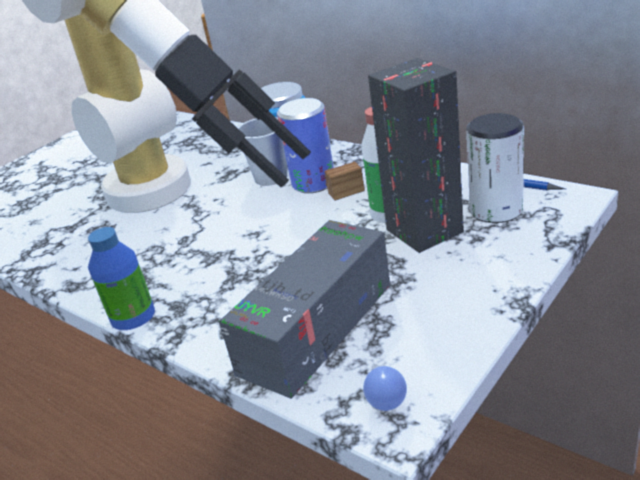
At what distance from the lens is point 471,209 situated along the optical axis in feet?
2.86

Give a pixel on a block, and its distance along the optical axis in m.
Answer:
[344,181], 0.956 m

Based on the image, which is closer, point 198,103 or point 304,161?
point 198,103

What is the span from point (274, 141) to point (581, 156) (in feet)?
1.79

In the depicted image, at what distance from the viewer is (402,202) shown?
0.81 meters

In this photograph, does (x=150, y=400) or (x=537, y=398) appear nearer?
(x=537, y=398)

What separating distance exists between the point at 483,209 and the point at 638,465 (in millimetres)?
989

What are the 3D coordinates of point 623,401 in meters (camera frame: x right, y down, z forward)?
(0.618, 0.329, 1.406)

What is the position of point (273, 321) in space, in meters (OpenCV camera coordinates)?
(-0.043, 0.076, 0.645)

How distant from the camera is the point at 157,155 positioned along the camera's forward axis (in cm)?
102.7

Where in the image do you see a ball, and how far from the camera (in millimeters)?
(385, 388), 607 millimeters

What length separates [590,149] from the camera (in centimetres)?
116.5

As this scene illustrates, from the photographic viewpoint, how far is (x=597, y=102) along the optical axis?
111.6 centimetres

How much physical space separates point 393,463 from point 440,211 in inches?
13.15

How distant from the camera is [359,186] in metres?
0.97

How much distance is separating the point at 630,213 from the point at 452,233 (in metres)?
0.50

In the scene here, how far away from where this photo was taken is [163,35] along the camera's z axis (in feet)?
2.41

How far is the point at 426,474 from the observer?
0.59m

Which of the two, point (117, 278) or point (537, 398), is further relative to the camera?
point (537, 398)
